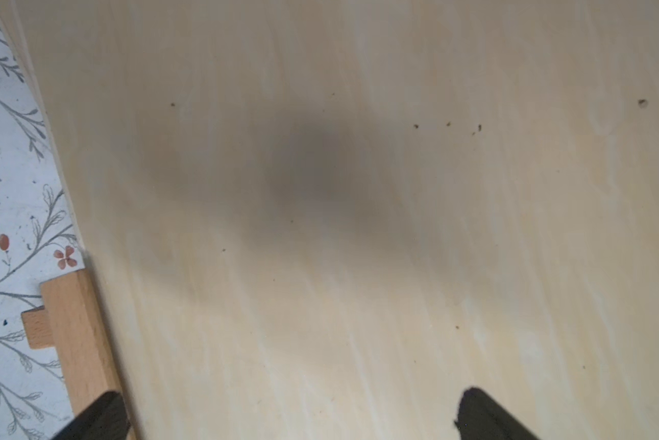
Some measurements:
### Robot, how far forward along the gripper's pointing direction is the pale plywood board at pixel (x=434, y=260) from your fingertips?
6.5 centimetres from the fingertips.

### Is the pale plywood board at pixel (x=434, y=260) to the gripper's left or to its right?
I'm going with right.

